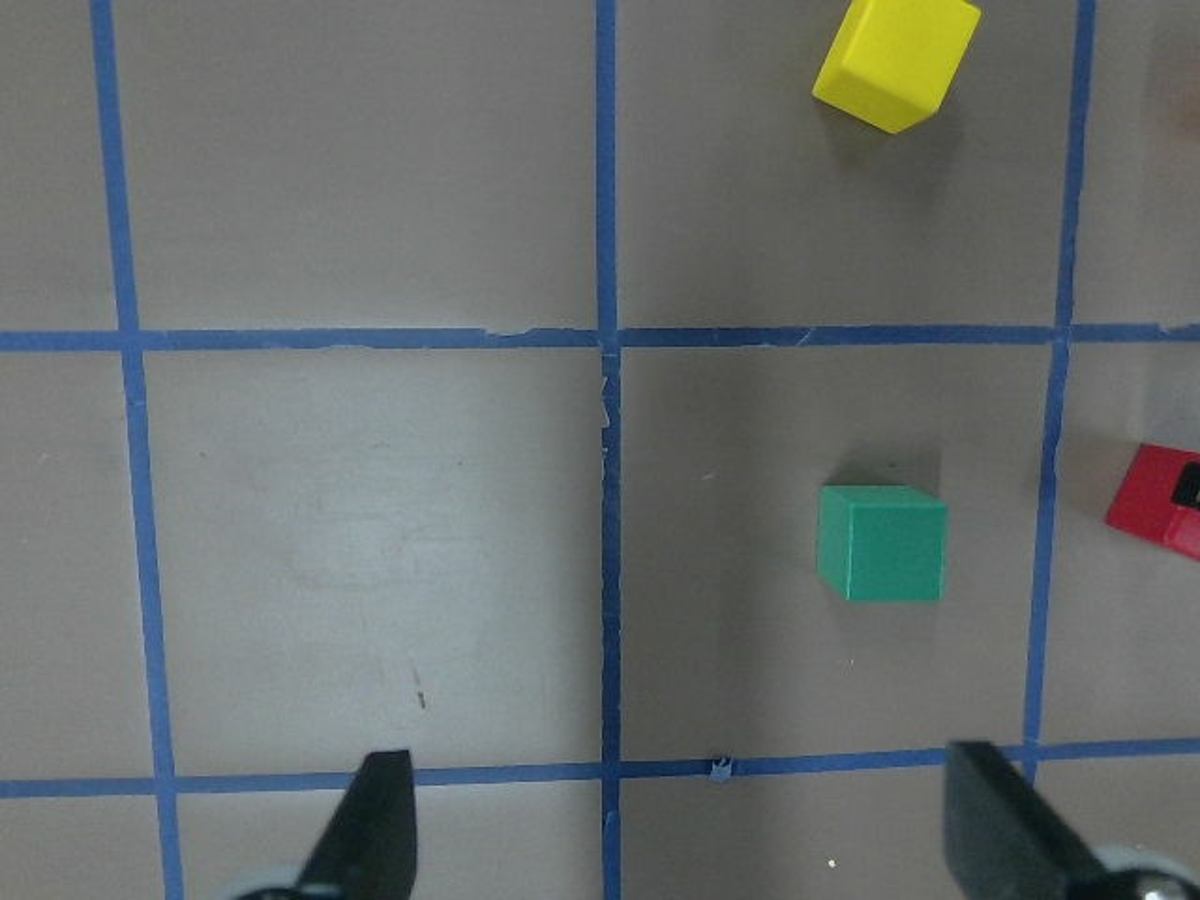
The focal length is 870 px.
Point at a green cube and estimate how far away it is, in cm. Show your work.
Location: (882, 542)
Edge pixels: (818, 543), (944, 543)
Size in the image = 944 − 818 = 126 px
Actual size ≈ 6.3 cm
Distance from the camera = focal length × actual size ÷ size in the image = 870 × 6.3 ÷ 126 = 43.5 cm
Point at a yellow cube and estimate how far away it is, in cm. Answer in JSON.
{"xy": [897, 51], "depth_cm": 38.8}
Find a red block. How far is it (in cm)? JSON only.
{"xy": [1155, 507], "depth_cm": 44.7}
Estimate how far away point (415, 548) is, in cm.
45.8
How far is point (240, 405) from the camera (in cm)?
44.1
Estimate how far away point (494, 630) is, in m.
0.468
